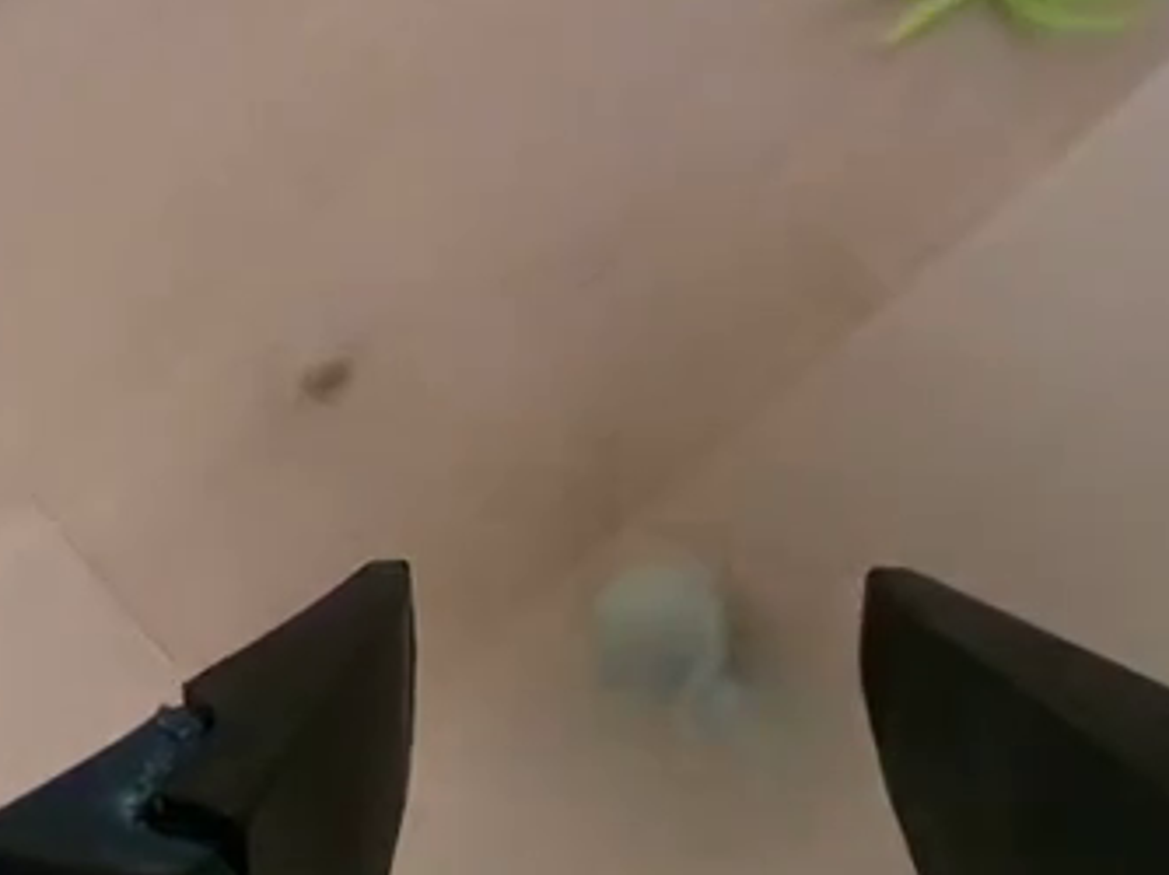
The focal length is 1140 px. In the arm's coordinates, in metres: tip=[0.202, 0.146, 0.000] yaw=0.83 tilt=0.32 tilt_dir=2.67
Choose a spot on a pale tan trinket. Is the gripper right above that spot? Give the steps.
Pale tan trinket: at (656, 628)
Where the gripper would land: (621, 609)
Offset right in the image ≈ 0.004 m
Offset up in the image ≈ -0.002 m
Image right, in the arm's axes = (cos(yaw), sin(yaw)) = (cos(0.83), sin(0.83)) = (0.675, 0.738)
Image up, in the arm's axes = (-sin(yaw), cos(yaw)) = (-0.738, 0.675)
Move = offset right * image right + offset up * image up = 0.004 * (0.675, 0.738) + (-0.002) * (-0.738, 0.675) = (0.004, 0.002) m
Goal = tip + move = (0.202, 0.146) + (0.004, 0.002) = (0.206, 0.148) m
Distance to move = sqrt(0.004^2 + 0.002^2) = 0.004 m
Lined up (within 0.02 m)? 0.004 < 0.02, so yes
